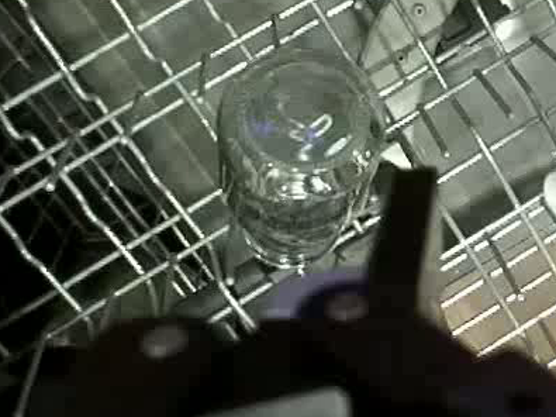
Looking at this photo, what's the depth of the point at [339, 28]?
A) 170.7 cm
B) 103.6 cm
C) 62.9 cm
C) 62.9 cm
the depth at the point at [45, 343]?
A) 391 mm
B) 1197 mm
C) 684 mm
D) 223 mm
C) 684 mm
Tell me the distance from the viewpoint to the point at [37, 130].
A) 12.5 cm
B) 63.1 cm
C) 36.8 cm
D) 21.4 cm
B) 63.1 cm
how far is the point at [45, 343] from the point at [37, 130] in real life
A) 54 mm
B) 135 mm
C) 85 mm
B) 135 mm
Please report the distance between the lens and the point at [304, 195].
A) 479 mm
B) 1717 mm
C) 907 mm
A) 479 mm
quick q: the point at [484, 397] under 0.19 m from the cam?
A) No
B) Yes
B) Yes
